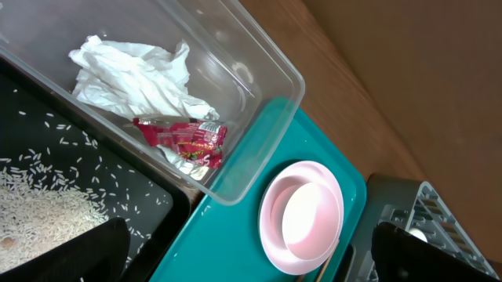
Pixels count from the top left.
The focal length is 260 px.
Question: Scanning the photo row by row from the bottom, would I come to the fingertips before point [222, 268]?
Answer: no

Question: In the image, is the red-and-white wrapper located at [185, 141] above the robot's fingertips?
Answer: yes

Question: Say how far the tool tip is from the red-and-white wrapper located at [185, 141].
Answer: 21.9 cm

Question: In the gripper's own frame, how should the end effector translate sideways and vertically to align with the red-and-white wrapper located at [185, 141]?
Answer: left 7.8 cm, down 5.8 cm

